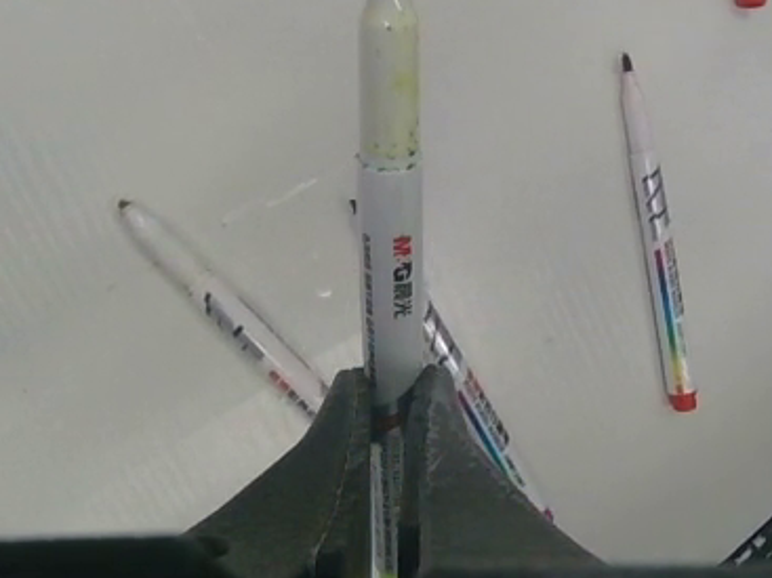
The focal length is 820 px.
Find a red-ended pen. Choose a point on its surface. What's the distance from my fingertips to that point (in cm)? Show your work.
Where the fingertips would meet: at (398, 386), depth ≈ 14.8 cm
Red-ended pen: at (651, 198), depth ≈ 29.8 cm
Forward = object depth - fingertip depth = 29.8 - 14.8 = 15.0 cm
Right of the fingertips ≈ 8.3 cm
Down from the fingertips ≈ -4.3 cm
Distance = sqrt(forward^2 + right^2 + down^2) = sqrt(15.0^2 + 8.3^2 + (-4.3)^2) = 17.7 cm
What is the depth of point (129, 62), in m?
0.222
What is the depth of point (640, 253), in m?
0.305
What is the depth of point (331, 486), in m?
0.092
